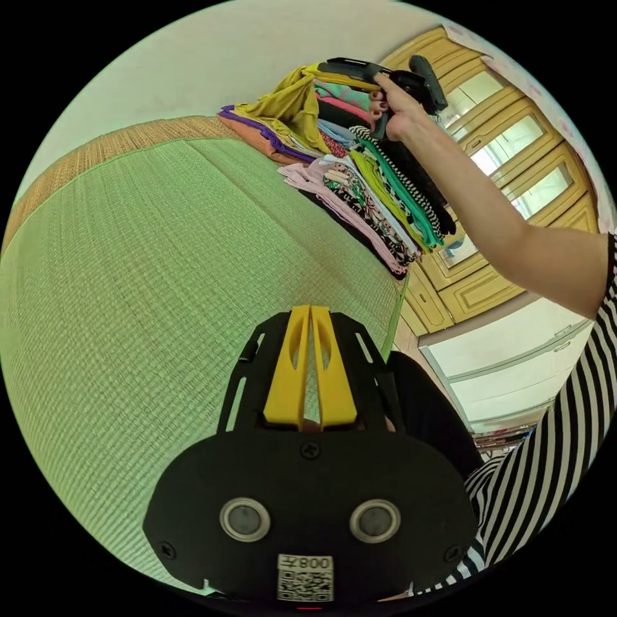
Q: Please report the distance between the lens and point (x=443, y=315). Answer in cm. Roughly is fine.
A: 117 centimeters
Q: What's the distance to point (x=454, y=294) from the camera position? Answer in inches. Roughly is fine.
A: 41 inches
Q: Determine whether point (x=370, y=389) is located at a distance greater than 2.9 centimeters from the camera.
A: yes
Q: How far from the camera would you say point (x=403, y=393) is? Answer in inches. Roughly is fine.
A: 10 inches
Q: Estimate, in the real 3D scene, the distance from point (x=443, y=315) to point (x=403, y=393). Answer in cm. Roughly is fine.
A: 126 centimeters
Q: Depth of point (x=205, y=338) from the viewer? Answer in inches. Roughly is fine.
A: 7 inches
